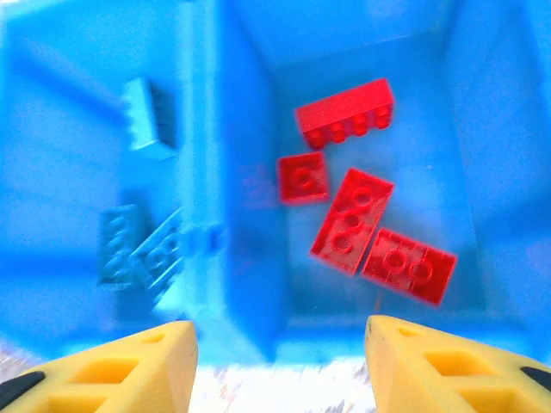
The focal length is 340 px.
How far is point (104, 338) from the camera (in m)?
0.223
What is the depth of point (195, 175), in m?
0.158
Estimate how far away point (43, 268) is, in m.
0.224
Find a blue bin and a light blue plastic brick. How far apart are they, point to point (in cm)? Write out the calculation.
Blue bin: pixel (463, 151), depth ≈ 22.2 cm
Light blue plastic brick: pixel (144, 120), depth ≈ 27.1 cm
Difference across the image ≈ 23.4 cm
Depth difference = 27.1 - 22.2 = 4.9 cm
Straight-line distance = √(difference across the image² + depth difference²) = √(23.4² + 4.9²) = 23.9 cm
